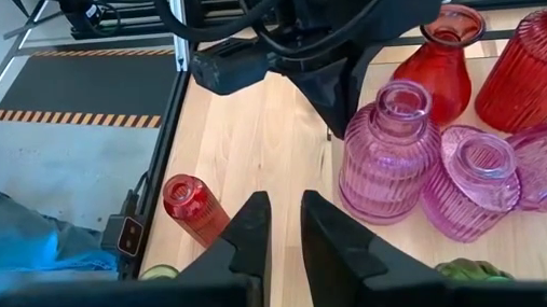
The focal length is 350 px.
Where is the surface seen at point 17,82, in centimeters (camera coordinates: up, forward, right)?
(41.2, 187.3, -147.7)

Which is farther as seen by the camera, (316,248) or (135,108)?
(135,108)

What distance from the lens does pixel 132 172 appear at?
146.6 centimetres

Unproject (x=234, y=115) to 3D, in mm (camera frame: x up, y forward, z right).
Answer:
(61, 558, -64)

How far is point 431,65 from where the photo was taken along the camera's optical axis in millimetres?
297

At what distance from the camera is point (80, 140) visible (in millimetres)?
1595

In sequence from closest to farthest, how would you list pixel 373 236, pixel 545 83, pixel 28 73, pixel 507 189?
1. pixel 373 236
2. pixel 507 189
3. pixel 545 83
4. pixel 28 73

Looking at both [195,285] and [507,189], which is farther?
[507,189]

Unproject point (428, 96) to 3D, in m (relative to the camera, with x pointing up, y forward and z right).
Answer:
(0.035, 0.223, 0.095)

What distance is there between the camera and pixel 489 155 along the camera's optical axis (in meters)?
0.241

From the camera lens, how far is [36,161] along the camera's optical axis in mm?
1567

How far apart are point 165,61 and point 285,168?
151.2cm

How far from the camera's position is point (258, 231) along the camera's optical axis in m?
0.076

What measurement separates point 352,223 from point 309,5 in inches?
6.36

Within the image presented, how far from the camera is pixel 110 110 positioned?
167.3 centimetres

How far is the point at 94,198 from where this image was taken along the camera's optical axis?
1.423m

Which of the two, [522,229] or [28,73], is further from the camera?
[28,73]

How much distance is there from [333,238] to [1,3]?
314.1 centimetres

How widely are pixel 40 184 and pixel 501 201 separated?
1.745 metres

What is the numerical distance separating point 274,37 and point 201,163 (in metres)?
0.351

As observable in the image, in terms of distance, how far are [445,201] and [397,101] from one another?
0.091 metres

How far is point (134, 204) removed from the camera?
1.531 feet

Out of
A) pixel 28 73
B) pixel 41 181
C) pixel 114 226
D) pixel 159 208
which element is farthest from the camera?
pixel 28 73
